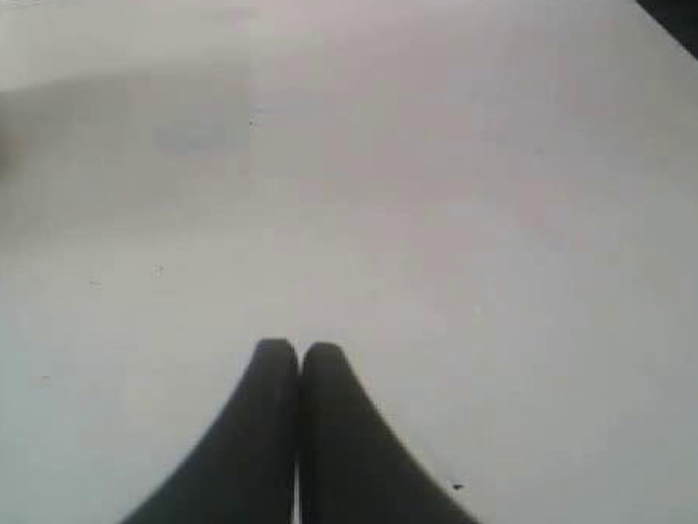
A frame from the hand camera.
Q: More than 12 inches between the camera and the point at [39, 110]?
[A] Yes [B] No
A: A
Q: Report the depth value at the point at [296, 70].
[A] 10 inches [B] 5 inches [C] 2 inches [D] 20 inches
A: D
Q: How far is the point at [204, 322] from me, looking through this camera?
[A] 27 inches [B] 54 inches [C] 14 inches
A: C
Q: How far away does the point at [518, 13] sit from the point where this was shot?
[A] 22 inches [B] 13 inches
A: A
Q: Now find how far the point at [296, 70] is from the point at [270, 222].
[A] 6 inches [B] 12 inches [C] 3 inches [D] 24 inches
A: A
